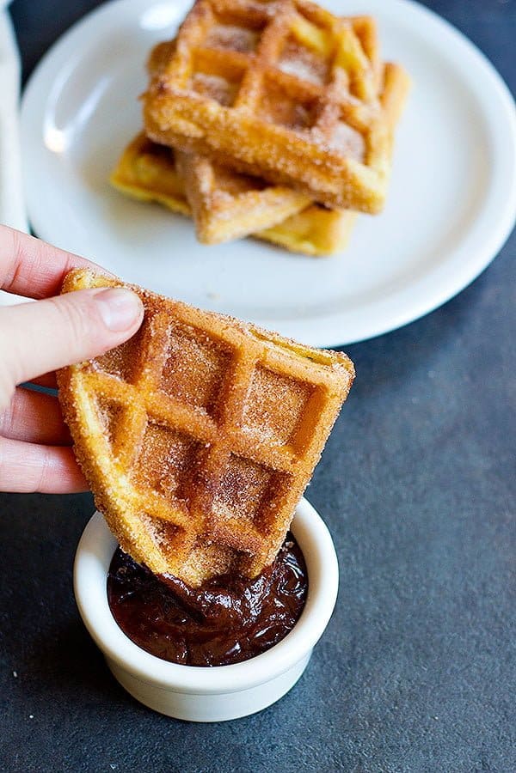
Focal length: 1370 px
**Question:** The small dipping bowl at pixel (x=213, y=679): less than 40 in from camera?
**Answer:** yes

**Question:** How far does the camera sit from the spot at (x=240, y=381)?
**Answer:** 17.9 in

**Question:** Tell me if the waffle at pixel (x=199, y=435) is beyond 10 in from the camera.
**Answer:** yes

**Question:** Estimate the distance between the camera and the spot at (x=177, y=313).
**Answer:** 18.0 in

**Question:** Are the camera and the spot at (x=182, y=391) more than 7.7 in apart?
**Answer:** yes

